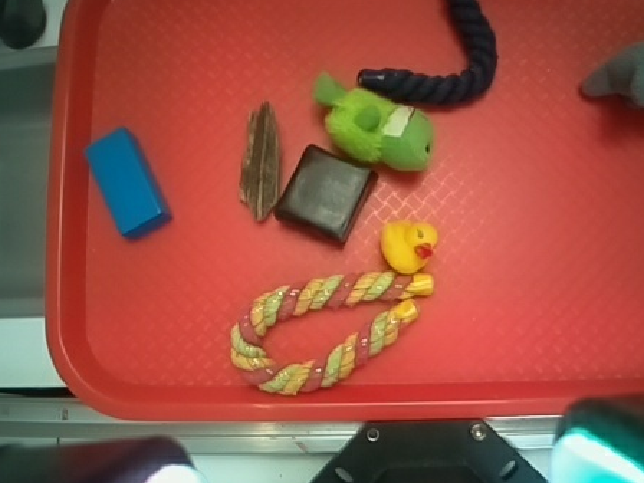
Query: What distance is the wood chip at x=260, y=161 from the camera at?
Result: Around 27.8 cm.
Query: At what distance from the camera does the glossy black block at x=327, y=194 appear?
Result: It's roughly 26.4 cm from the lens.
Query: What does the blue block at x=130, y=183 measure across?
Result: Probably around 3.2 cm.
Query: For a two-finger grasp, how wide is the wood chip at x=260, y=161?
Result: Something like 2.3 cm.
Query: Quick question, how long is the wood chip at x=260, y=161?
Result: 6.9 cm end to end.
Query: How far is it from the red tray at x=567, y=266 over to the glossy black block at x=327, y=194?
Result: They're about 14.7 cm apart.
